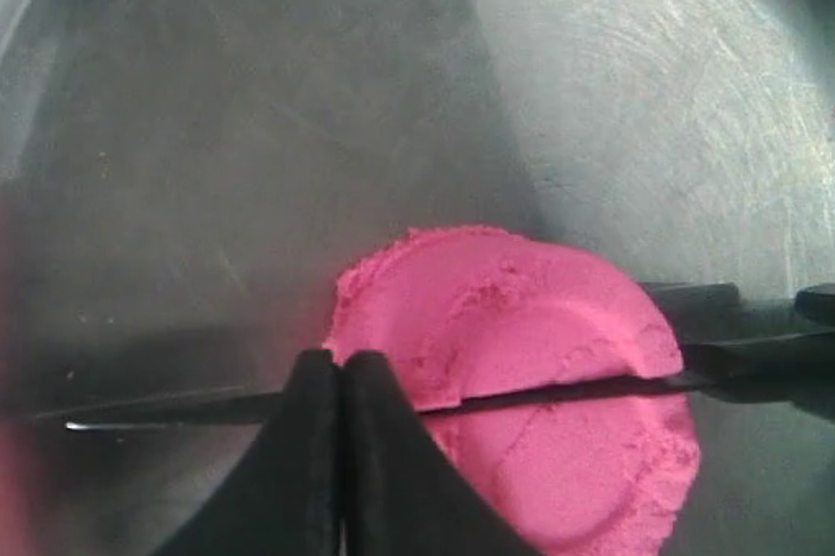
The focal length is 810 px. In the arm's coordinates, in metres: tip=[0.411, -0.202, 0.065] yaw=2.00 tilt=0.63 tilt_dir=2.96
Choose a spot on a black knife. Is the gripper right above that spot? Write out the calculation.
Black knife: at (173, 409)
Where the gripper would land: (271, 388)
Gap right in the picture ≈ -0.018 m
Gap up in the picture ≈ -0.003 m
Picture right, in the arm's axes = (cos(yaw), sin(yaw)) = (cos(2.00), sin(2.00)) = (-0.416, 0.909)
Picture up, in the arm's axes = (-sin(yaw), cos(yaw)) = (-0.909, -0.416)
Move = gap right × picture right + gap up × picture up = -0.018 × (-0.416, 0.909) + (-0.003) × (-0.909, -0.416) = (0.010, -0.015) m
Target = tip + move = (0.411, -0.202) + (0.010, -0.015) = (0.421, -0.217) m
Length of the move = √(0.010² + (-0.015)²) = 0.018 m
Lined up (within 0.02 m)? 0.018 < 0.02, so yes
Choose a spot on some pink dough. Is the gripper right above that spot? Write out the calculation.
Pink dough: at (540, 460)
Where the gripper would land: (271, 388)
Gap right in the picture ≈ 0.038 m
Gap up in the picture ≈ -0.010 m
Picture right, in the arm's axes = (cos(yaw), sin(yaw)) = (cos(2.00), sin(2.00)) = (-0.416, 0.909)
Picture up, in the arm's axes = (-sin(yaw), cos(yaw)) = (-0.909, -0.416)
Move = gap right × picture right + gap up × picture up = 0.038 × (-0.416, 0.909) + (-0.010) × (-0.909, -0.416) = (-0.007, 0.039) m
Target = tip + move = (0.411, -0.202) + (-0.007, 0.039) = (0.404, -0.163) m
Length of the move = √((-0.007)² + 0.039²) = 0.040 m
Lined up (within 0.02 m)? 0.040 ≥ 0.02, so no
